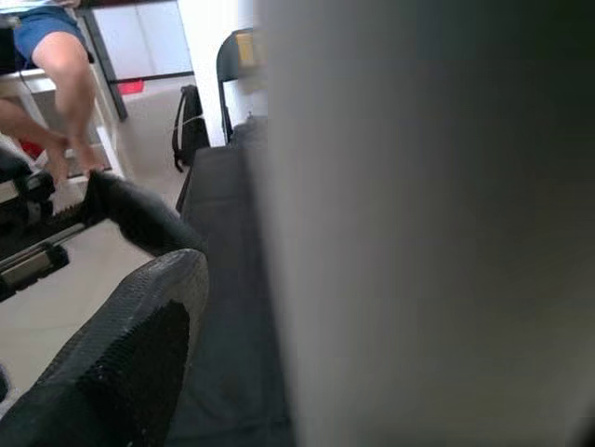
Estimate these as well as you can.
The camera sees pixel (119, 366) at a depth of 0.060 m.
Measured from the camera, pixel (46, 220) sits behind pixel (468, 52) by 0.116 m.
The depth of pixel (403, 34) is 0.062 m.
